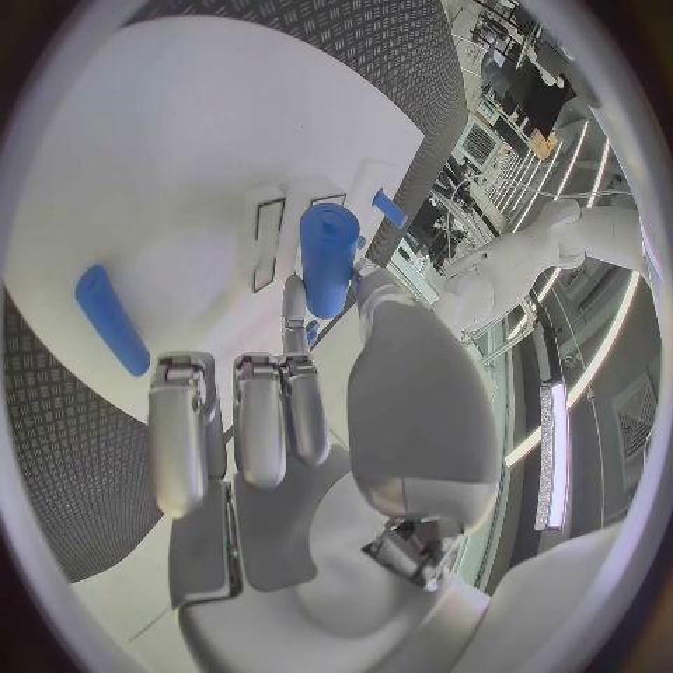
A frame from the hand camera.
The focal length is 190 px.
Q1. Let me know the depth of point (x=192, y=271). I need it in cm. A rough figure will do.
A1. About 9 cm.

Q2. I'm trying to figure out if point (x=171, y=241) or point (x=359, y=150) is closer to the camera. Which?
A2. Point (x=171, y=241).

Q3. Compare the depth of point (x=286, y=157) and point (x=174, y=244). Which is farther?
A3. Point (x=286, y=157).

Q4. Please tell me the depth of point (x=261, y=286) as seen from the camera. I need it in cm. A rough figure will do.
A4. About 14 cm.

